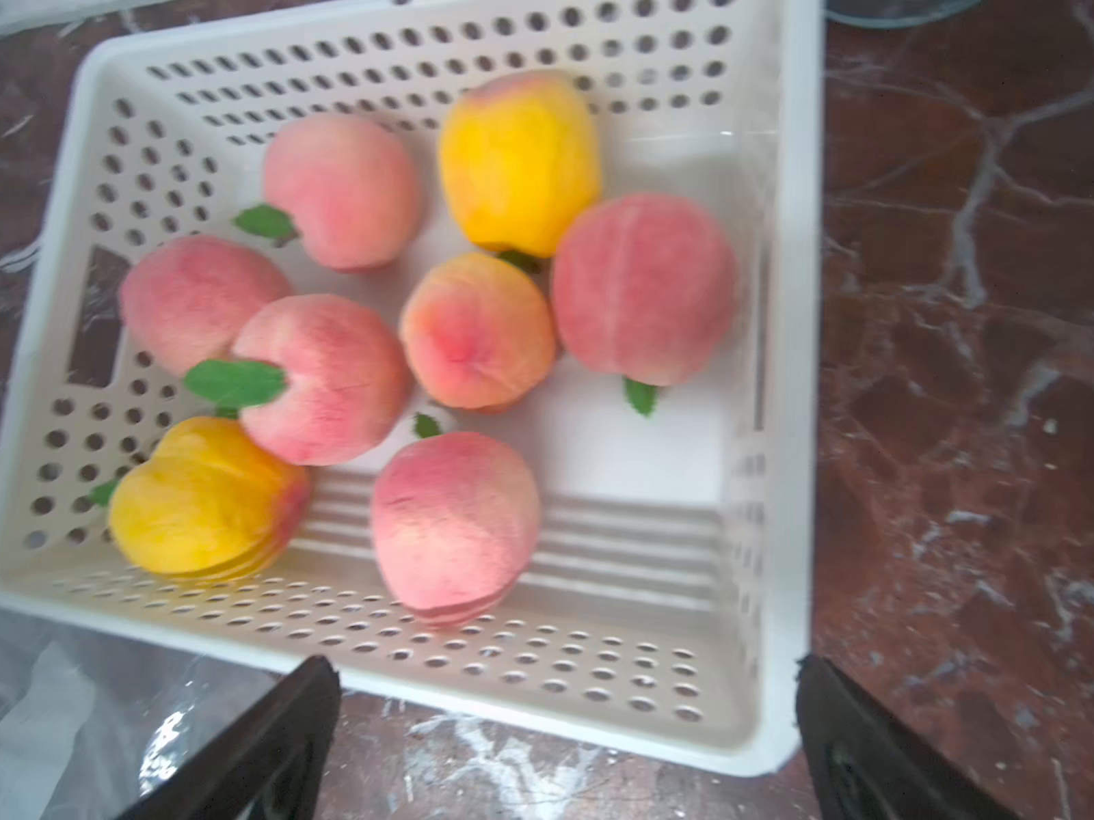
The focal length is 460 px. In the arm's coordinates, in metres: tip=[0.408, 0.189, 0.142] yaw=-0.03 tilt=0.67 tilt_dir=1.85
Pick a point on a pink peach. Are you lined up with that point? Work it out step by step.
Pink peach: pixel (329, 339)
Going straight down, the gripper lands at: (628, 574)
Offset right in the picture ≈ -0.123 m
Offset up in the picture ≈ 0.096 m
Picture right, in the arm's axes = (cos(yaw), sin(yaw)) = (cos(-0.03), sin(-0.03)) = (1.000, -0.030)
Picture up, in the arm's axes = (-sin(yaw), cos(yaw)) = (0.030, 1.000)
Move = offset right × picture right + offset up × picture up = -0.123 × (1.000, -0.030) + 0.096 × (0.030, 1.000) = (-0.120, 0.100) m
New position = tip + move = (0.408, 0.189) + (-0.120, 0.100) = (0.288, 0.289) m
Distance to move = √((-0.120)² + 0.100²) = 0.156 m
Lined up (within 0.02 m)? 0.156 ≥ 0.02, so no
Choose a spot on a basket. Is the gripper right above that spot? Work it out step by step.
Basket: pixel (643, 641)
Going straight down, the gripper lands at: (628, 574)
Offset right in the picture ≈ 0.008 m
Offset up in the picture ≈ -0.025 m
Picture right, in the arm's axes = (cos(yaw), sin(yaw)) = (cos(-0.03), sin(-0.03)) = (1.000, -0.030)
Picture up, in the arm's axes = (-sin(yaw), cos(yaw)) = (0.030, 1.000)
Move = offset right × picture right + offset up × picture up = 0.008 × (1.000, -0.030) + (-0.025) × (0.030, 1.000) = (0.007, -0.025) m
New position = tip + move = (0.408, 0.189) + (0.007, -0.025) = (0.415, 0.164) m
Distance to move = √(0.007² + (-0.025)²) = 0.026 m
Lined up (within 0.02 m)? 0.026 ≥ 0.02, so no
